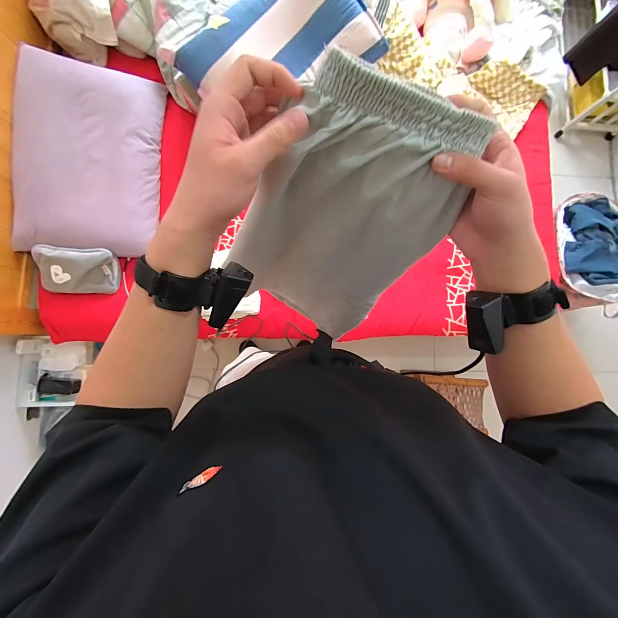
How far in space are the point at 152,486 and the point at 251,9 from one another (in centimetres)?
146.2

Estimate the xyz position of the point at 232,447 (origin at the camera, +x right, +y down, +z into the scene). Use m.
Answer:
(-0.069, 0.124, 0.264)

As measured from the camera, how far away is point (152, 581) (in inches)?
6.30

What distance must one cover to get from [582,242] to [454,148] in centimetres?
161.7

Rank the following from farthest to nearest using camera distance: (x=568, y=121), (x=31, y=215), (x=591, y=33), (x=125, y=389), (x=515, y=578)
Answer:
(x=568, y=121)
(x=591, y=33)
(x=31, y=215)
(x=125, y=389)
(x=515, y=578)

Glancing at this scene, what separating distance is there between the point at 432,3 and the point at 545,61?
55.7 centimetres

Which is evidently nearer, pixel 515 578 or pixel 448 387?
pixel 515 578

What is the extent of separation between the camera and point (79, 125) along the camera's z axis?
1038 millimetres

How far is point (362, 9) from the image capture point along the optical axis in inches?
43.66

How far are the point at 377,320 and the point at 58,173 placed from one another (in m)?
1.279

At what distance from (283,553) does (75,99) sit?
1.468 meters

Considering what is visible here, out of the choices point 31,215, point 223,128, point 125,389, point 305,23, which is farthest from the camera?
point 305,23

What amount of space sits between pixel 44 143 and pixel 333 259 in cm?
119.3

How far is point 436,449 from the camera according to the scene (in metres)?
0.229

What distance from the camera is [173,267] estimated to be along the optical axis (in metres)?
0.264

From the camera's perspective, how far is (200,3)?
1.155 metres

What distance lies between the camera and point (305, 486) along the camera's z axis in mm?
211

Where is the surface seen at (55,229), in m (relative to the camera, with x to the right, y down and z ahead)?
(-0.906, -0.282, 1.047)

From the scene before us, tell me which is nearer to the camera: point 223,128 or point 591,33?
point 223,128

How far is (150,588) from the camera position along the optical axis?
15.7 centimetres

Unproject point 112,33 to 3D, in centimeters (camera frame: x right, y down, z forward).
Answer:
(-74.4, -104.6, 111.2)

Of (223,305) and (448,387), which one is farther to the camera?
(448,387)

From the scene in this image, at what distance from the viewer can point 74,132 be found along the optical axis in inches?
40.45
